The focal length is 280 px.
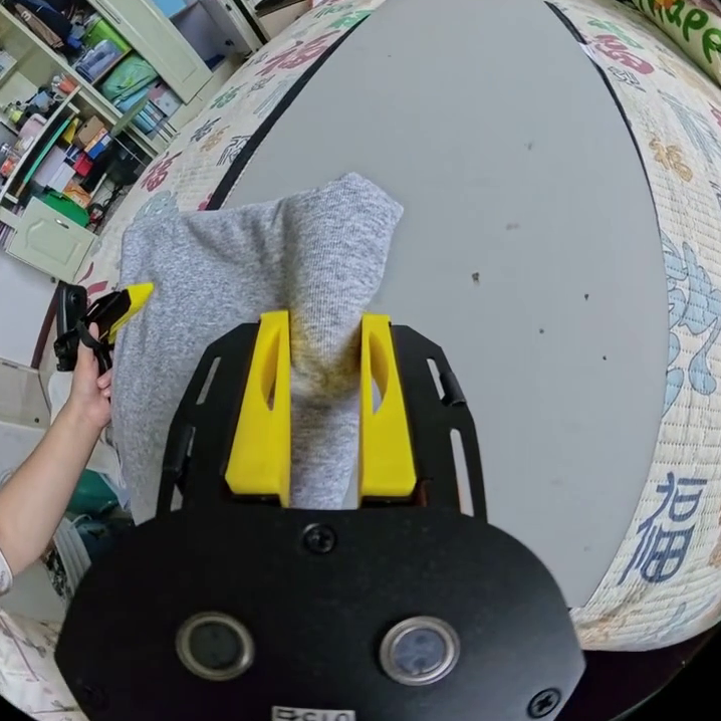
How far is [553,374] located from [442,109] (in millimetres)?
371

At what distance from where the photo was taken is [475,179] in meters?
0.257

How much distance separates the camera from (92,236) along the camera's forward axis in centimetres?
178.9

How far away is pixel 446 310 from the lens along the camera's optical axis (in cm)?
24.0

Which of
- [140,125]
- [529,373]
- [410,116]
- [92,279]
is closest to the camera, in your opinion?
[529,373]

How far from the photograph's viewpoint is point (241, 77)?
63.0 centimetres

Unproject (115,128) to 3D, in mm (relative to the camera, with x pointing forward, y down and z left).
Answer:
(1246, -1899, 2003)

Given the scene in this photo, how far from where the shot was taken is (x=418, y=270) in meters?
0.255

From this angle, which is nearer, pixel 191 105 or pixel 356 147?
pixel 356 147

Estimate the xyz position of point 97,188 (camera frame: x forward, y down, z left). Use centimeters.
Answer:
(179.8, -177.5, 277.7)

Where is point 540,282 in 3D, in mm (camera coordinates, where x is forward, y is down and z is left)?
(220, -63, -162)

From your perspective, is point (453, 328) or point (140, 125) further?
point (140, 125)

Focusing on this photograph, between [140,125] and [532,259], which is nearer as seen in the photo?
[532,259]

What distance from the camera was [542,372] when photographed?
207mm

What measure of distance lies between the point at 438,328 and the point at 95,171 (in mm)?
3640

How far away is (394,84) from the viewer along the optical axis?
341 mm

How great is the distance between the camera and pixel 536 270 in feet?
0.730

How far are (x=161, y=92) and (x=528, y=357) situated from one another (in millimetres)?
3647

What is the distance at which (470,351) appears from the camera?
8.94 inches

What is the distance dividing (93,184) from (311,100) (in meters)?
3.294

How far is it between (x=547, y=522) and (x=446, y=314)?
0.185m

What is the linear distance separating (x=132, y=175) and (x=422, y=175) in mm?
3112

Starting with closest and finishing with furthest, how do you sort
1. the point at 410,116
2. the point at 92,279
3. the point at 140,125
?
the point at 410,116 → the point at 92,279 → the point at 140,125
